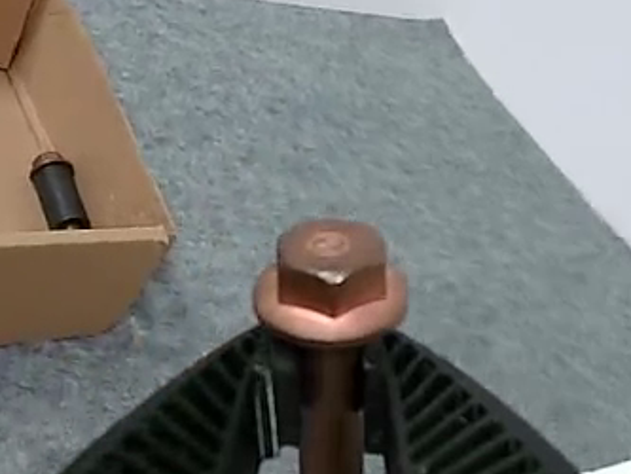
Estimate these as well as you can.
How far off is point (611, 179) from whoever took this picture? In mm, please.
657 millimetres, roughly.
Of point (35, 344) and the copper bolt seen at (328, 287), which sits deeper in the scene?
Point (35, 344), it's more distant.
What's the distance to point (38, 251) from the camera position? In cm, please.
I'd say 30.6 centimetres.
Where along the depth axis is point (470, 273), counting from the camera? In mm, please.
That's 536 millimetres.
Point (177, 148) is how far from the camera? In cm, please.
Roughly 50.3 centimetres.
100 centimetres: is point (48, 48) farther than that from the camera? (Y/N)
N.
